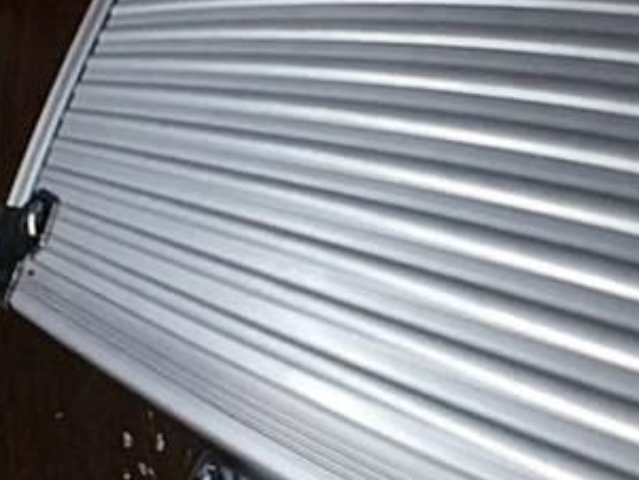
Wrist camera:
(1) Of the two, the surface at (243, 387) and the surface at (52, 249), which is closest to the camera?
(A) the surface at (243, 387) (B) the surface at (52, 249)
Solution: A
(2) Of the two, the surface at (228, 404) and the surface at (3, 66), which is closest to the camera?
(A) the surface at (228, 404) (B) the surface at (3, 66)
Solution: A
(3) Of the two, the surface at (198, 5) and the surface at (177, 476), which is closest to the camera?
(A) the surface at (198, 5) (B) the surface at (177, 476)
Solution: A
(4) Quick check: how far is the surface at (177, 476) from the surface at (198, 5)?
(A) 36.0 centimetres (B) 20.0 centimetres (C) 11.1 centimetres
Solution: C
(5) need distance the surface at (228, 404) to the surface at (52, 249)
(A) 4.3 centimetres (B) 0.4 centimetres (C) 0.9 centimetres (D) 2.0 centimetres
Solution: A
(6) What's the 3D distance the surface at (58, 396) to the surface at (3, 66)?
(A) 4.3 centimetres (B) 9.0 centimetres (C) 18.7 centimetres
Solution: C
